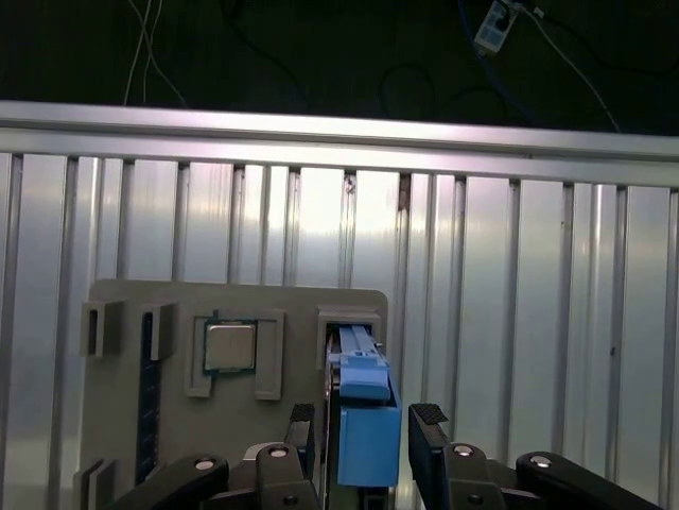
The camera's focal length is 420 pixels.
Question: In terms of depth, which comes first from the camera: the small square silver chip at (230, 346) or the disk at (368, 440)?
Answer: The disk.

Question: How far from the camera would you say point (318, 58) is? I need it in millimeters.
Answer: 1143 millimetres.

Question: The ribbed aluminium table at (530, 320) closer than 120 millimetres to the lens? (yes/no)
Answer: No.

